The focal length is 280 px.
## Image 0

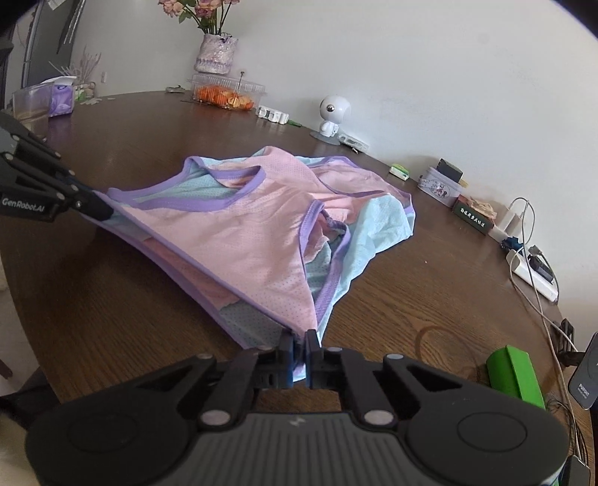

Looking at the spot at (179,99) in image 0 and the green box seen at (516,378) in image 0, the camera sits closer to the green box seen at (516,378) in image 0.
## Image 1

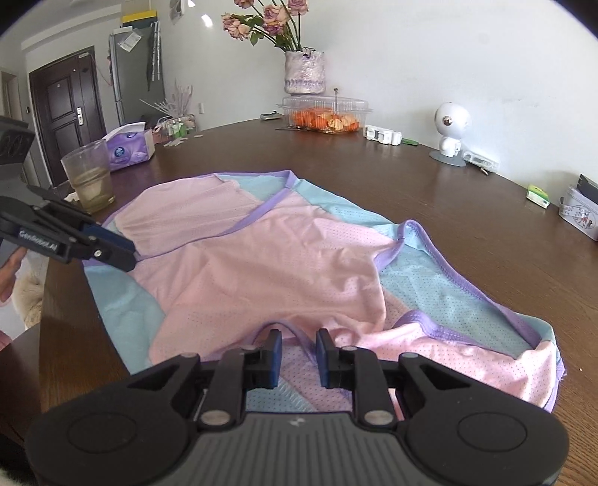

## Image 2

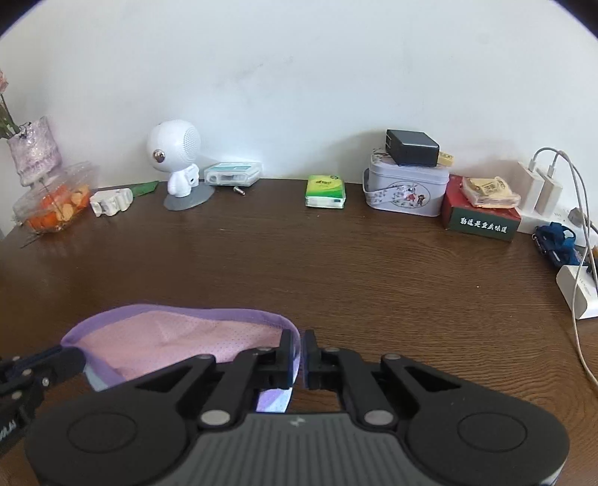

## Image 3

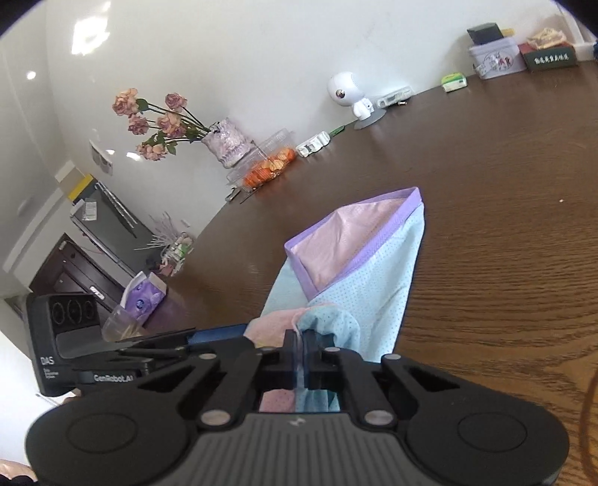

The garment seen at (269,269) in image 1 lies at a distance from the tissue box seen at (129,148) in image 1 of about 54.3 centimetres.
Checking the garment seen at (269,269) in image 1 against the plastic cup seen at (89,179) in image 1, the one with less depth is the garment.
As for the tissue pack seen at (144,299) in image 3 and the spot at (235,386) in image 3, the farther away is the tissue pack seen at (144,299) in image 3.
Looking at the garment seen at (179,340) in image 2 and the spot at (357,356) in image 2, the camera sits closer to the spot at (357,356) in image 2.
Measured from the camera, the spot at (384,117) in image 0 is 66.6 centimetres away.
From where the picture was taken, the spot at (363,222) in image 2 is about 33.6 centimetres away.
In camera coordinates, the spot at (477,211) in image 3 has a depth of 18.9 centimetres.
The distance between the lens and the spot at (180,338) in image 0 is 15.7 centimetres.
